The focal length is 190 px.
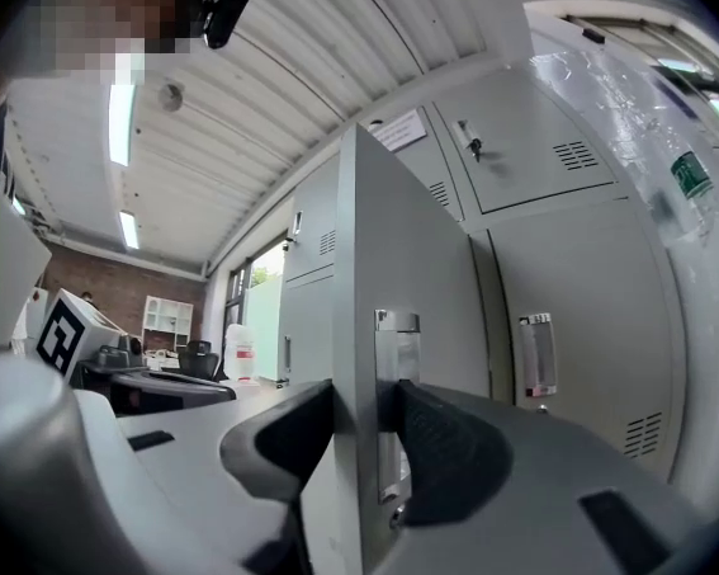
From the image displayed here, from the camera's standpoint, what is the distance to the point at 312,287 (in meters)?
0.518

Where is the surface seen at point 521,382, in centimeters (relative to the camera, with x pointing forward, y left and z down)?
(19.1, -21.5, 12.8)

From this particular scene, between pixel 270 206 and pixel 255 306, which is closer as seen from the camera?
pixel 270 206

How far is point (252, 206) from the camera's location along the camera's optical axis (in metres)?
2.193

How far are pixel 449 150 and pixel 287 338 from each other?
2.113ft

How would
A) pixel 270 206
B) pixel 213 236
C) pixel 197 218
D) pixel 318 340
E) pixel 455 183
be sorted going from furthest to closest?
pixel 213 236, pixel 197 218, pixel 270 206, pixel 318 340, pixel 455 183

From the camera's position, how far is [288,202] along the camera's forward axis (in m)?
1.805

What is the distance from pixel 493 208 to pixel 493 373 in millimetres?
258

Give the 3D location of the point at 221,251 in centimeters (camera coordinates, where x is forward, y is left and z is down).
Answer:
(292.5, 241.2, -61.0)

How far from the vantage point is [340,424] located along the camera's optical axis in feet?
0.293

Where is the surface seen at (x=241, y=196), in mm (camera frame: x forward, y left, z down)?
(1998, 1437, -1099)

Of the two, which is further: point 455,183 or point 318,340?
point 318,340

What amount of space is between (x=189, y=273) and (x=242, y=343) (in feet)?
10.624

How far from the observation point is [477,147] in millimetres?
268

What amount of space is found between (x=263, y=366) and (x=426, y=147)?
8.405 ft

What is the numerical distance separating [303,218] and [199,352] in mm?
2236

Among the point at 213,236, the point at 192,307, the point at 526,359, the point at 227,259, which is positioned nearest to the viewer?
the point at 526,359

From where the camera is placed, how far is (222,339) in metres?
3.054

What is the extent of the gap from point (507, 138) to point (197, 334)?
4881 millimetres

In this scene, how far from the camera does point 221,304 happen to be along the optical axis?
314.4cm

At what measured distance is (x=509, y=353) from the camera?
0.701 feet

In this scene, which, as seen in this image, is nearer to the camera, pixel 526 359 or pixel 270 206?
pixel 526 359

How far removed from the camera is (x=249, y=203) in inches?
84.32
